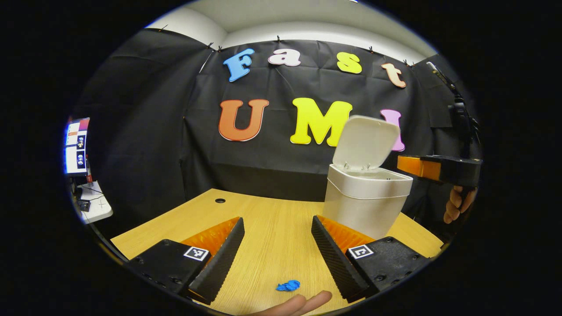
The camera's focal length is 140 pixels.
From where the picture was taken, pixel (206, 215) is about 44 centimetres away.
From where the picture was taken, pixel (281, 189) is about 69 centimetres away.
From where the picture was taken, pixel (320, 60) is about 68 centimetres away.
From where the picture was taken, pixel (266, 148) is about 71 centimetres away.
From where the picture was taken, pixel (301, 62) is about 69 centimetres away.
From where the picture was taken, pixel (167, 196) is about 61 centimetres away.
